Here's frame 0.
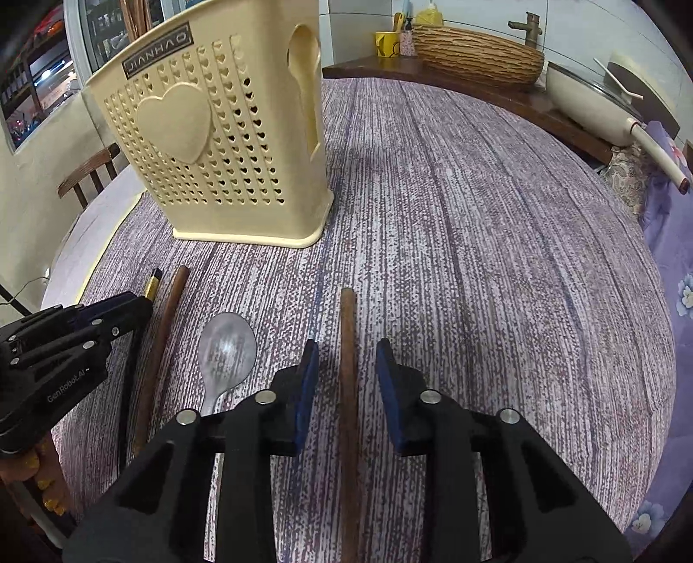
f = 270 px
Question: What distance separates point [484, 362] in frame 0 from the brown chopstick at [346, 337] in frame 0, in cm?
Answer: 7.3 cm

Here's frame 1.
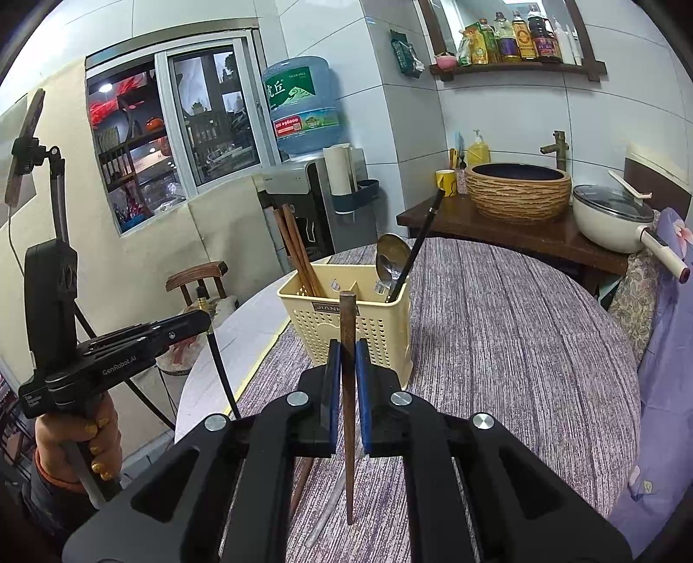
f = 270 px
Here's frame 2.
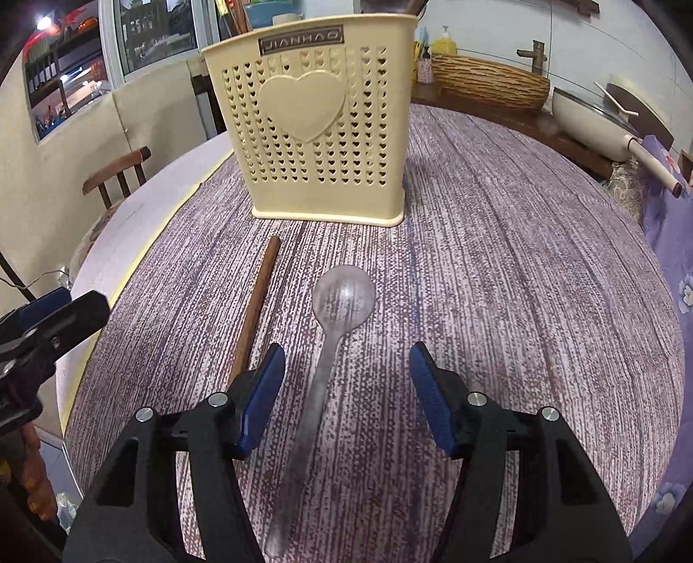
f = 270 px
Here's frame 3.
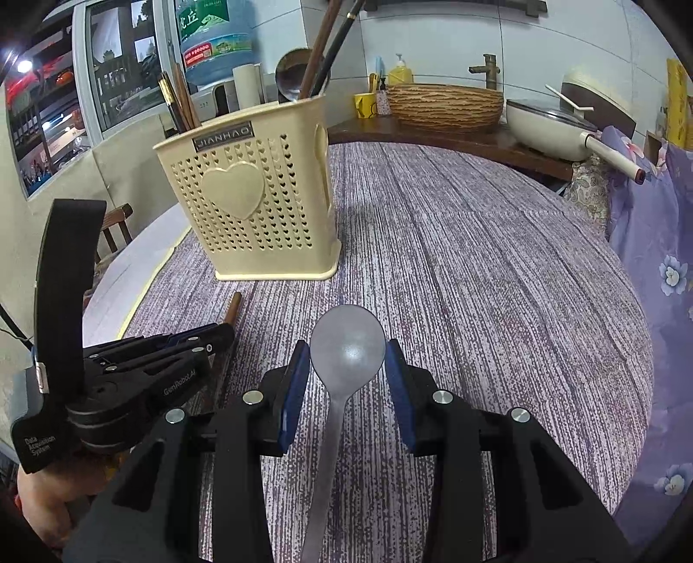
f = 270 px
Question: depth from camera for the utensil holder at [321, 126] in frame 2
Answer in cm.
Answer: 14.9 cm

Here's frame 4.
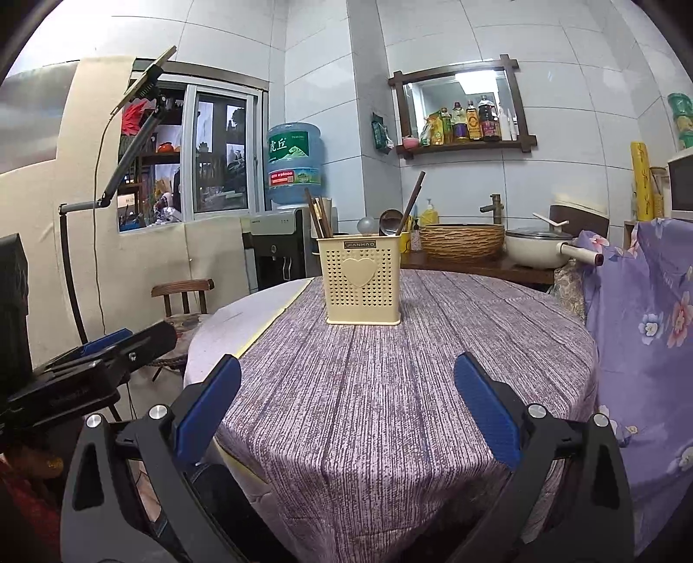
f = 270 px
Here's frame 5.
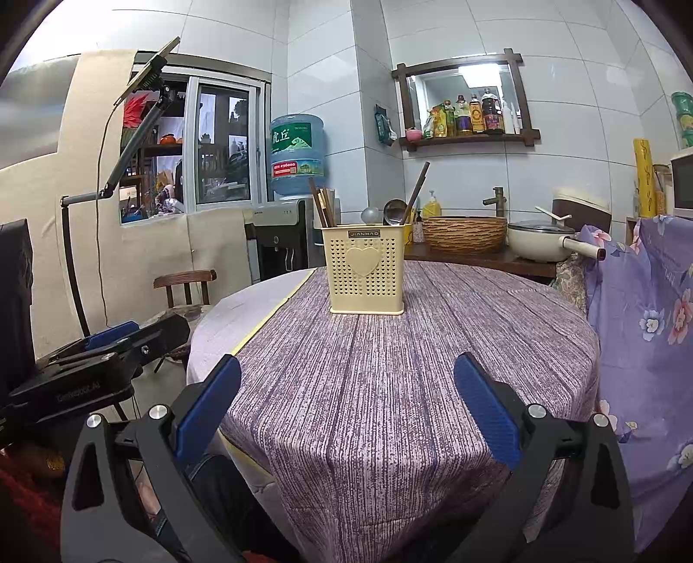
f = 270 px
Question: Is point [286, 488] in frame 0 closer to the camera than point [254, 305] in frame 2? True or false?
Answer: True

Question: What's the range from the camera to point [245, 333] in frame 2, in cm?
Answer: 14.5 cm

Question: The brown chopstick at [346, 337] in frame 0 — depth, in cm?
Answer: 13.3 cm

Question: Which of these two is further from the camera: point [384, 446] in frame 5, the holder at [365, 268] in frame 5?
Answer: The holder at [365, 268] in frame 5

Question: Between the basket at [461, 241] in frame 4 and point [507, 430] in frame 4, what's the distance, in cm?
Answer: 95.0 cm

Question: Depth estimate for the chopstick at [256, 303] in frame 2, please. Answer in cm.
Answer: 15.9 cm

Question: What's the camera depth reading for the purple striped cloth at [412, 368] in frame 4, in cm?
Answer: 31.3 cm

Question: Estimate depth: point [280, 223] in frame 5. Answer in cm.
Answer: 109.5 cm

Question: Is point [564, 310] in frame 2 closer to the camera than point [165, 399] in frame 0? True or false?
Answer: False

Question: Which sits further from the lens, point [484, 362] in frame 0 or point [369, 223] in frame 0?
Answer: Point [369, 223] in frame 0

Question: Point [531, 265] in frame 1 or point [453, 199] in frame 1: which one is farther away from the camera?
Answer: Point [453, 199] in frame 1

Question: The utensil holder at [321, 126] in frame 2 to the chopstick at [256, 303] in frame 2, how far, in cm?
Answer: 12.0 cm

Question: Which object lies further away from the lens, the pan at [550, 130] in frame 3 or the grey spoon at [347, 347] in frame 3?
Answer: The pan

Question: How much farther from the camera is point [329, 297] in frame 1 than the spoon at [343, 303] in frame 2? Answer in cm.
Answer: 19.4 cm

